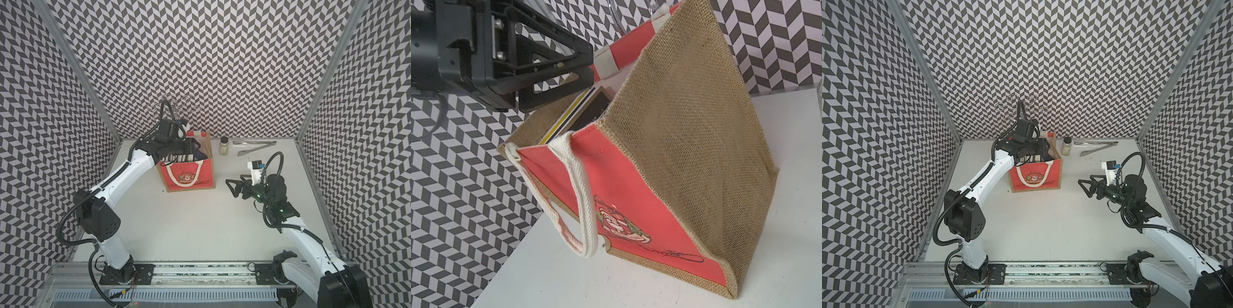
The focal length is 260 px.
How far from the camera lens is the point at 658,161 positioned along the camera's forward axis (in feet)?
0.684

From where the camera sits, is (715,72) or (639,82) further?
(715,72)

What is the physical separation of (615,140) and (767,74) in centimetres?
45.0

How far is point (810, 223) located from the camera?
0.287 metres

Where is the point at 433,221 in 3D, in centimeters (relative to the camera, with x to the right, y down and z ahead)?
(-43.0, 15.1, 62.2)

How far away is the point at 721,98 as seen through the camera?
0.269m

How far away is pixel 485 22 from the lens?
204mm

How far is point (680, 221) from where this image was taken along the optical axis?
0.717 ft

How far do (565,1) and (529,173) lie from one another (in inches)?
23.21

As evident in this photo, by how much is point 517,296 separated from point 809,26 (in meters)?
0.678

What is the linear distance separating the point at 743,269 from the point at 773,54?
375 mm

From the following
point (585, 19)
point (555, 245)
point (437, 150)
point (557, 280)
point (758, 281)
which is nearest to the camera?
point (758, 281)

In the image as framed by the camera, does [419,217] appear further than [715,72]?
Yes

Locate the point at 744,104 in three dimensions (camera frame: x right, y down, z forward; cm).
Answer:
(14.2, -5.0, 29.3)

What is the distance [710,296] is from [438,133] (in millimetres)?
653

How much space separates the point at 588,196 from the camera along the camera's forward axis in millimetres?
217

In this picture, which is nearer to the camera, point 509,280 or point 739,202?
point 739,202

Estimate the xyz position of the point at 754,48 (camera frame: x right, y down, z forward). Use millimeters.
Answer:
(254, -178, 497)

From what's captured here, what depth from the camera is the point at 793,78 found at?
1.573ft

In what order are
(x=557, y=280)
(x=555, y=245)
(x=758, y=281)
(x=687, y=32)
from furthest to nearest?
(x=555, y=245) → (x=557, y=280) → (x=758, y=281) → (x=687, y=32)

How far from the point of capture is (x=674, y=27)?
9.03 inches

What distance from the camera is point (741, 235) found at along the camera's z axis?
0.279 m

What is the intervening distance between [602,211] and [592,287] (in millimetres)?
182
